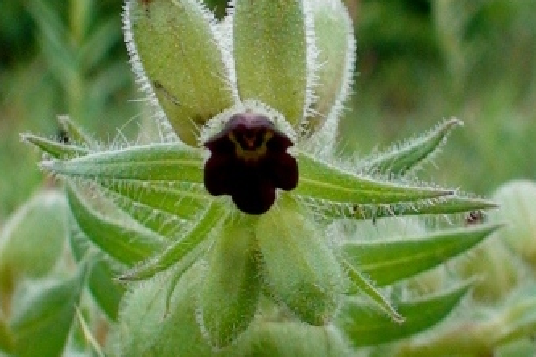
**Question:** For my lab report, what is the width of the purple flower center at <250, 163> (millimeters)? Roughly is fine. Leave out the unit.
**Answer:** 11

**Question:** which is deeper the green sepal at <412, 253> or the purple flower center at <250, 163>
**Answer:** green sepal

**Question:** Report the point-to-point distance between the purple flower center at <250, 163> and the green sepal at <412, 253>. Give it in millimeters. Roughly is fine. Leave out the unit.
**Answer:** 39

